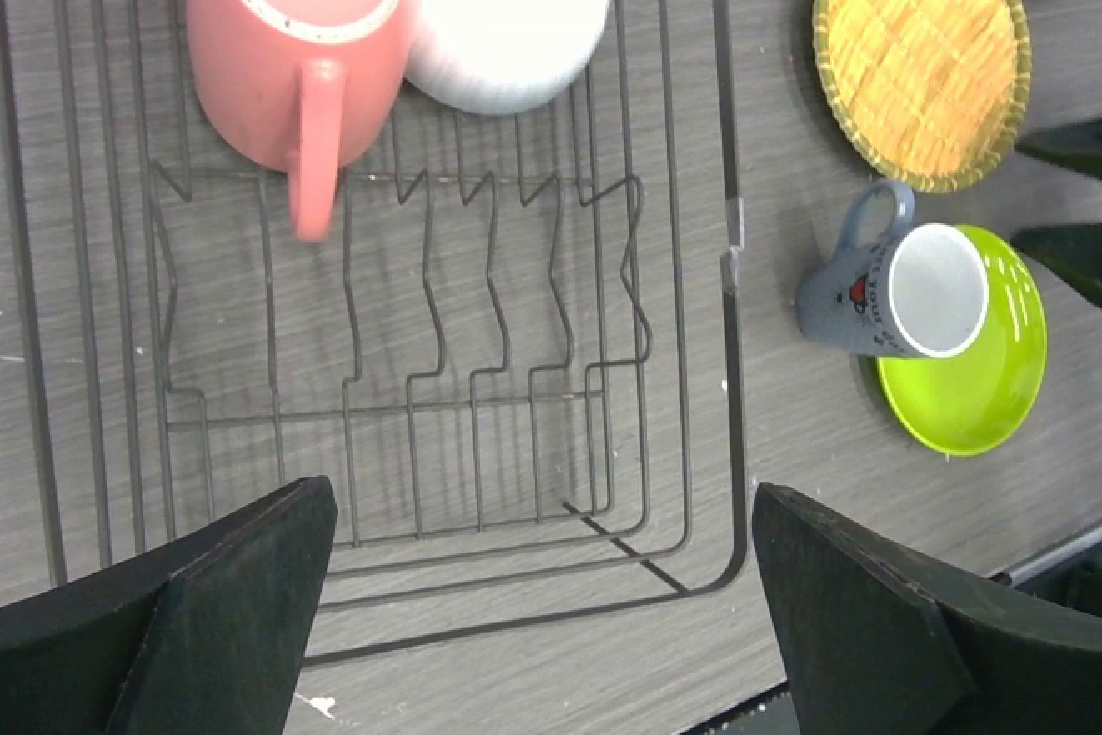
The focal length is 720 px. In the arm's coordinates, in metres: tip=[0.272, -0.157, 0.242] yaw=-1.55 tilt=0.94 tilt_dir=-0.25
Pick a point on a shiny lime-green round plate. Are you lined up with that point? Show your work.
Shiny lime-green round plate: pixel (957, 399)
Going straight down, the gripper lands at: (389, 448)
Error right in the picture ≈ 0.380 m
Error up in the picture ≈ 0.027 m
Picture right, in the arm's axes = (cos(yaw), sin(yaw)) = (cos(-1.55), sin(-1.55)) = (0.021, -1.000)
Picture up, in the arm's axes = (-sin(yaw), cos(yaw)) = (1.000, 0.021)
Move = error right × picture right + error up × picture up = 0.380 × (0.021, -1.000) + 0.027 × (1.000, 0.021) = (0.035, -0.379) m
New position = tip + move = (0.272, -0.157) + (0.035, -0.379) = (0.307, -0.536) m
Distance to move = √(0.035² + (-0.379)²) = 0.381 m
Lined up (within 0.02 m)? 0.381 ≥ 0.02, so no
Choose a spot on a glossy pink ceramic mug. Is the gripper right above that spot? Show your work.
Glossy pink ceramic mug: pixel (295, 59)
Going straight down, the gripper lands at: (389, 448)
Error right in the picture ≈ -0.047 m
Error up in the picture ≈ 0.131 m
Picture right, in the arm's axes = (cos(yaw), sin(yaw)) = (cos(-1.55), sin(-1.55)) = (0.021, -1.000)
Picture up, in the arm's axes = (-sin(yaw), cos(yaw)) = (1.000, 0.021)
Move = error right × picture right + error up × picture up = -0.047 × (0.021, -1.000) + 0.131 × (1.000, 0.021) = (0.130, 0.050) m
New position = tip + move = (0.272, -0.157) + (0.130, 0.050) = (0.402, -0.107) m
Distance to move = √(0.130² + 0.050²) = 0.139 m
Lined up (within 0.02 m)? 0.139 ≥ 0.02, so no
